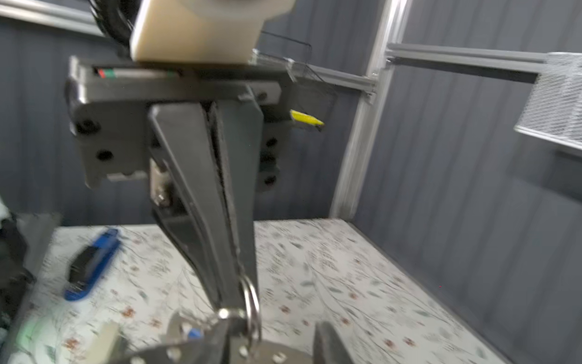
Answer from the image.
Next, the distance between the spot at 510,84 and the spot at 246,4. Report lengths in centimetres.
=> The estimated distance from the spot at 246,4 to the spot at 510,84 is 66.0 centimetres.
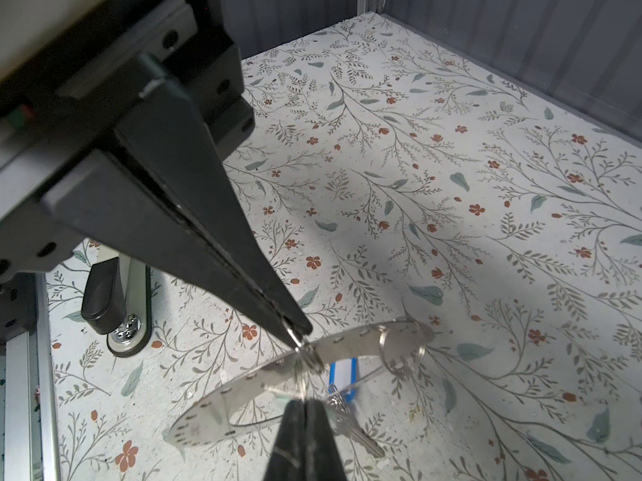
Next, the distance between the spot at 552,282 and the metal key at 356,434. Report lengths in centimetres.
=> The estimated distance from the metal key at 356,434 to the spot at 552,282 is 23.7 centimetres.
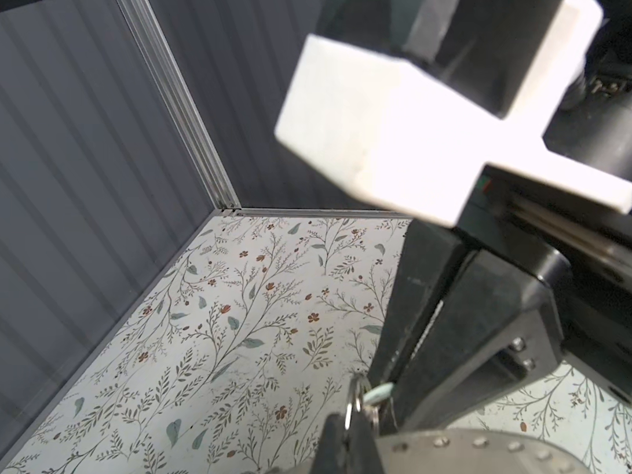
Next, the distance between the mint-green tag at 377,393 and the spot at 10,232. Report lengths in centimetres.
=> The estimated distance from the spot at 10,232 to the mint-green tag at 377,393 is 60.0 centimetres.
